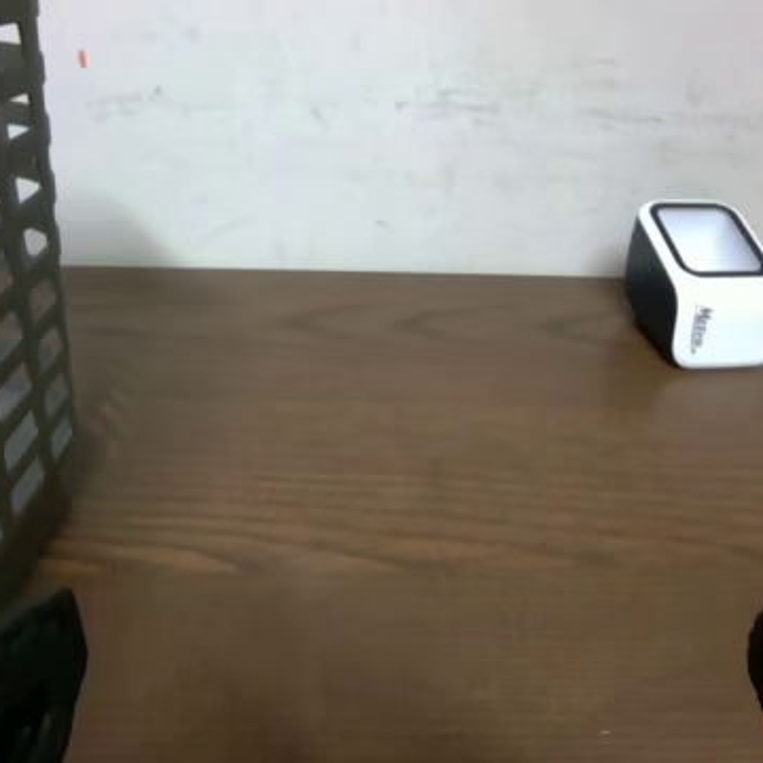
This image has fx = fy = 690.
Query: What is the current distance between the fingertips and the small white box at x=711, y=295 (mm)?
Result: 426 mm
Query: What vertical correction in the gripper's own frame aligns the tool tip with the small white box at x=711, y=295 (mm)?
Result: 78 mm down
